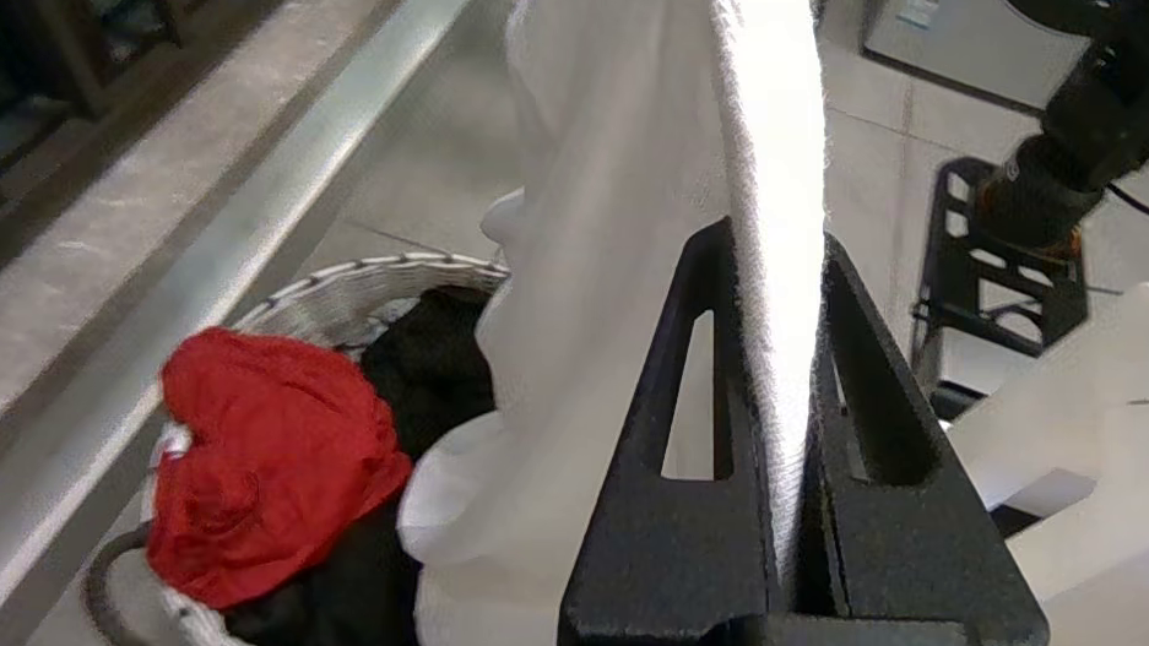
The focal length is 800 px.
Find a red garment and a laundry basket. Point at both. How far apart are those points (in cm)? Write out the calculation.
Red garment: at (293, 461), depth ≈ 57.2 cm
Laundry basket: at (331, 311), depth ≈ 72.1 cm
Difference across the image ≈ 10.9 cm
Depth difference = 72.1 − 57.2 = 14.9 cm
Straight-line distance = √(difference across the image² + depth difference²) = √(10.9² + 14.9²) = 18.5 cm
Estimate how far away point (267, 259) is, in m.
0.945
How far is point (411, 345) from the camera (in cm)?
70.3
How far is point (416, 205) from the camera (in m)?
1.151
